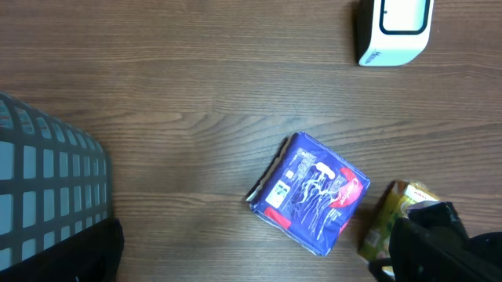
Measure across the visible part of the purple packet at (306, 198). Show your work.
Physical size ≈ 12.5 cm
Opposite edges: (284, 231), (336, 154)
Apparent size = √((336 − 284)² + (231 − 154)²) = 93 px
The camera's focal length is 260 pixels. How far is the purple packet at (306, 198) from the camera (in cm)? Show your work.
Distance from the camera = focal length × physical size / apparent size = 260 × 12.5 / 93 = 34.9 cm
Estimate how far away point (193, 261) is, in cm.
37.9
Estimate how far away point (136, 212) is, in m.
0.381
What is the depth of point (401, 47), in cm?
37.2
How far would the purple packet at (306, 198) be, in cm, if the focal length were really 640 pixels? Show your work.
Distance from the camera = focal length × physical size / apparent size = 640 × 12.5 / 93 = 86.0 cm
